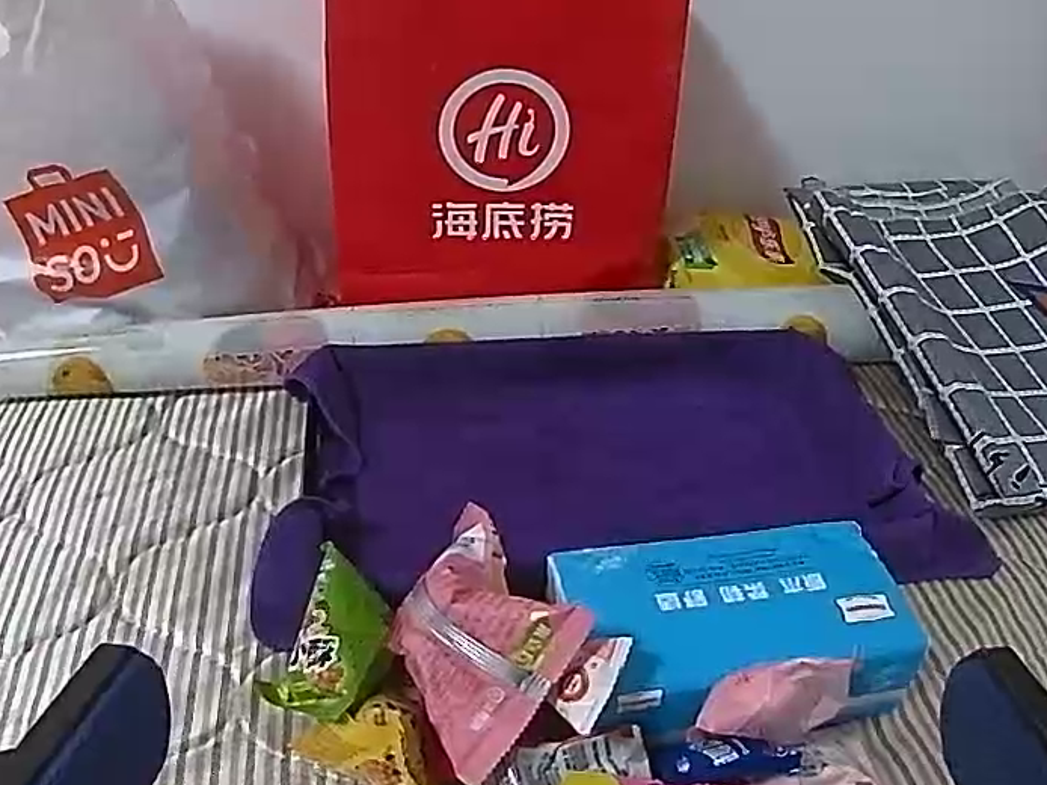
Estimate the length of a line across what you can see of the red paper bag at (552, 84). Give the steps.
Real size ≈ 22.6 cm
Edges: (326, 84), (679, 84)
Apparent size = 679 - 326 = 353 px
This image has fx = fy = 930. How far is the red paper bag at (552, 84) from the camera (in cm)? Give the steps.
Distance from the camera = focal length · real size / apparent size = 930 · 22.6 / 353 = 59.5 cm
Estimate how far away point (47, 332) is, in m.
0.56
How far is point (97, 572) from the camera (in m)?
0.45
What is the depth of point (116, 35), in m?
0.46
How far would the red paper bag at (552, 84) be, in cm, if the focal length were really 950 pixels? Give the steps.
Distance from the camera = focal length · real size / apparent size = 950 · 22.6 / 353 = 60.8 cm
